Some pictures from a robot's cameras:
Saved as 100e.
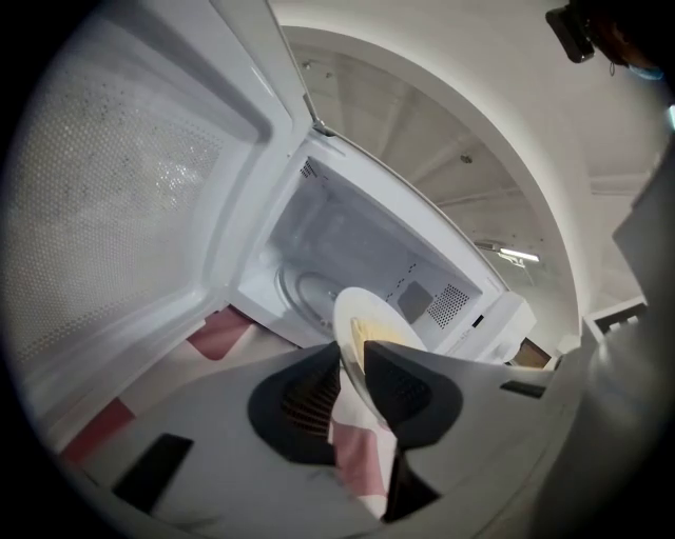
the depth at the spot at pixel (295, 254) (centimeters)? 36.5
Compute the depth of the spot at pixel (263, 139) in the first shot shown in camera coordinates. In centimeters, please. 8.6
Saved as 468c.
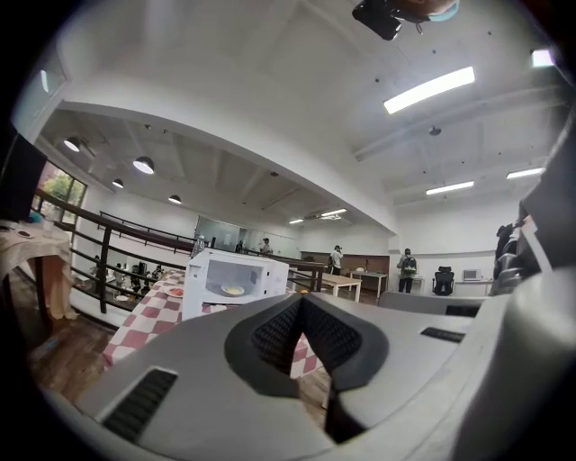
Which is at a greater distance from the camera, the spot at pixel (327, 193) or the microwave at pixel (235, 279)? spot at pixel (327, 193)
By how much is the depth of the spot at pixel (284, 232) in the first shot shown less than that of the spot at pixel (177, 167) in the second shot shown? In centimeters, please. 301.7
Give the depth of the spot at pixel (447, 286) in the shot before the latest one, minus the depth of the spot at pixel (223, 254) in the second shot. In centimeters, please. -33.8
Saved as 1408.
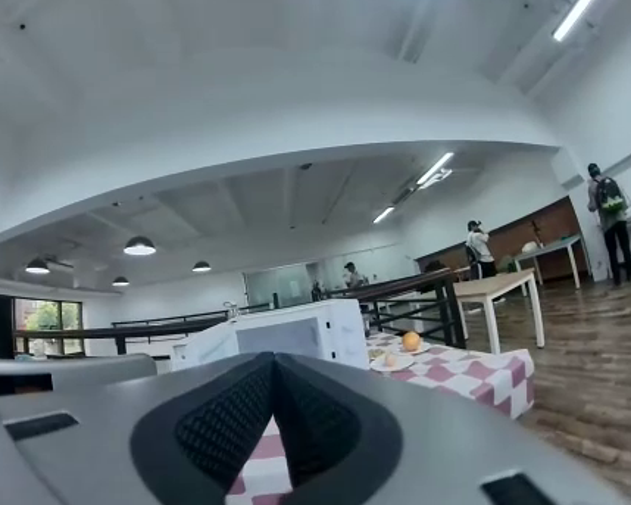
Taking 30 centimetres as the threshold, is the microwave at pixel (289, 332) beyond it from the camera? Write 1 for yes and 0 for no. 1
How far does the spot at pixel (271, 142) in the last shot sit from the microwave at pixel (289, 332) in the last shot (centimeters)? 150.9
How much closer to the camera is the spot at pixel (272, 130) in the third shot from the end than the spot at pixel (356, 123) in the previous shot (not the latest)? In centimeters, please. 194.0
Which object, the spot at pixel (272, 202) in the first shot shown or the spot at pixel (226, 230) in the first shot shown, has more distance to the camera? spot at pixel (272, 202) in the first shot shown
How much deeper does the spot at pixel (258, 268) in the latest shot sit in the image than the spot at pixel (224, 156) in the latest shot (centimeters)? 339.4
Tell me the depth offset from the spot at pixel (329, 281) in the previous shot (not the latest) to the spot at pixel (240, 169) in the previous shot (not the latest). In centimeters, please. 139.4
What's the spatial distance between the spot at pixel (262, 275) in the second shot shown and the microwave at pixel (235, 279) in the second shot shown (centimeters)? 23.1
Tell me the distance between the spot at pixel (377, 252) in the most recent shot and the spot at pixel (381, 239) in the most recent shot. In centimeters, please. 37.7
